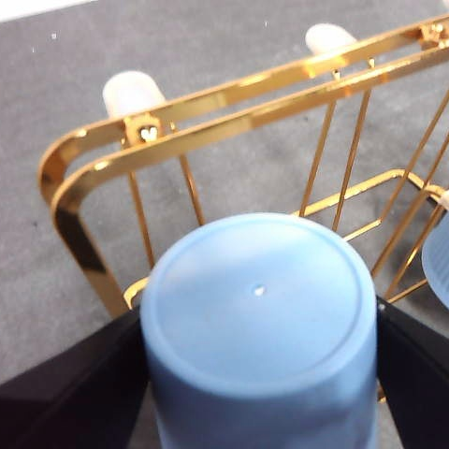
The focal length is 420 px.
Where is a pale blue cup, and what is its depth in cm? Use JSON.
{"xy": [258, 306], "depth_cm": 9.9}
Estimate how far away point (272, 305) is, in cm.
9.9
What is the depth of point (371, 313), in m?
0.098
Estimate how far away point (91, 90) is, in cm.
38.0
